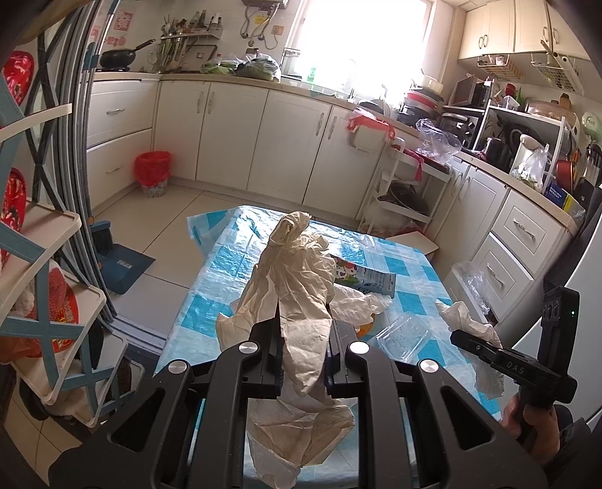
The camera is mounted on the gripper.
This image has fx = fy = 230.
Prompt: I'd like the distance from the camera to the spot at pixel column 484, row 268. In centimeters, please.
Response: 75.4

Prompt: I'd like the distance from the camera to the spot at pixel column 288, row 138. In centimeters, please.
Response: 125.4

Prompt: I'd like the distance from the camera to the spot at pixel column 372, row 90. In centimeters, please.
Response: 143.5

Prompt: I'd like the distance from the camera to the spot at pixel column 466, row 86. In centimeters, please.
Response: 107.0

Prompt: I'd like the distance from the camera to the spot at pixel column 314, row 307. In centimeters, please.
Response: 9.9

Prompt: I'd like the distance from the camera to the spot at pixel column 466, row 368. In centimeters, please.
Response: 27.2

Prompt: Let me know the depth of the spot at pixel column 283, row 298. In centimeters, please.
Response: 10.4

